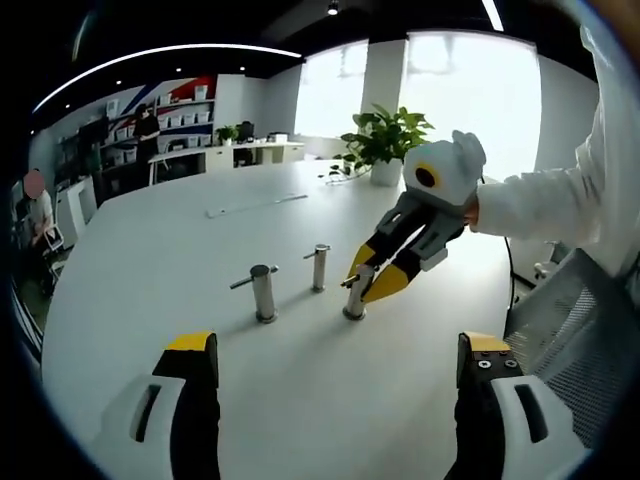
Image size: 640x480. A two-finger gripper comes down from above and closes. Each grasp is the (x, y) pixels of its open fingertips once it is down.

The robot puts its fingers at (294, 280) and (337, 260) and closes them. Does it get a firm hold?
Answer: Yes

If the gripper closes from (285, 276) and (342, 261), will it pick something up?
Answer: Yes

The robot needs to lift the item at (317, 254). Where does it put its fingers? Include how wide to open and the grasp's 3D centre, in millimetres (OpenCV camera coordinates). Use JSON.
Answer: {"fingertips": [[295, 263], [339, 275]], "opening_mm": 57, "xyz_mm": [-20, 30, 255]}

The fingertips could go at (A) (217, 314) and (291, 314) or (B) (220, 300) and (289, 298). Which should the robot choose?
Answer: B

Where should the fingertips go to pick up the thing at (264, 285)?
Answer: [[229, 310], [284, 283]]

